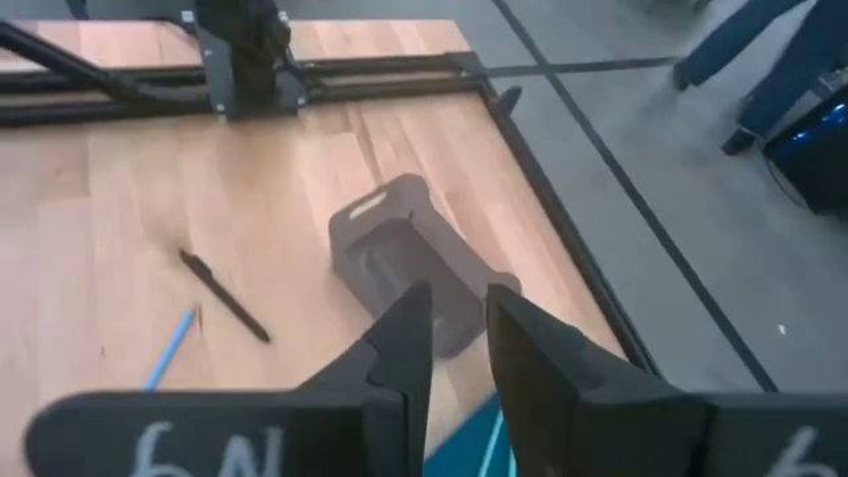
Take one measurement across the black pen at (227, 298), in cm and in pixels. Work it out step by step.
True size: about 14.7 cm
Opposite edges: (180, 249), (269, 341)
Size in the image = sqrt((269 - 180)^2 + (341 - 249)^2) = 128 px
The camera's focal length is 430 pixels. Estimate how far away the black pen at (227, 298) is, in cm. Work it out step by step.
Depth = focal length * true size / size in the image = 430 * 14.7 / 128 = 49.4 cm
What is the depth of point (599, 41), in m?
2.733
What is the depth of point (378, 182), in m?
0.604
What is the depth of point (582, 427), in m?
0.057
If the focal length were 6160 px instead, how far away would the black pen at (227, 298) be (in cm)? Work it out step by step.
Depth = focal length * true size / size in the image = 6160 * 14.7 / 128 = 707.4 cm
